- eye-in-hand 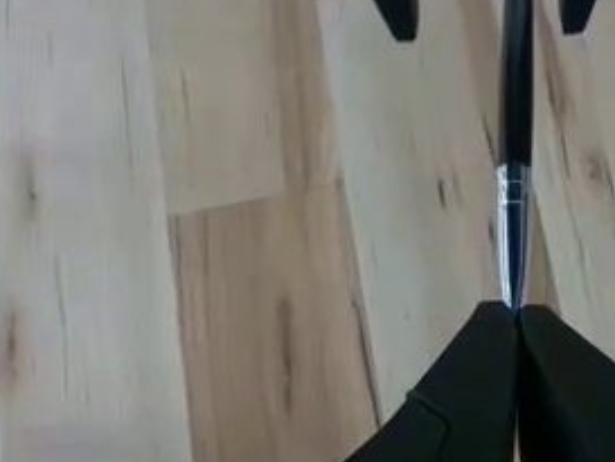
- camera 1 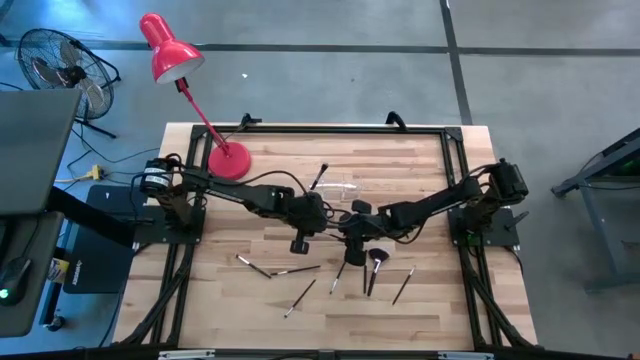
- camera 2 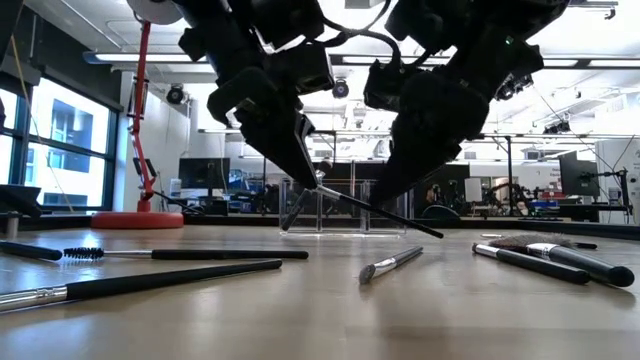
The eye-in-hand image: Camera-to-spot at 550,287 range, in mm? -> 160 millimeters
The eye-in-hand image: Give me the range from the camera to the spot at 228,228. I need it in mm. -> 181 millimeters
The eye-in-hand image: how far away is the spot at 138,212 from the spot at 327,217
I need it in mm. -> 46 millimeters
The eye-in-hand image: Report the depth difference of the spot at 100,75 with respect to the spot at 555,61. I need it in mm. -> 28 millimeters
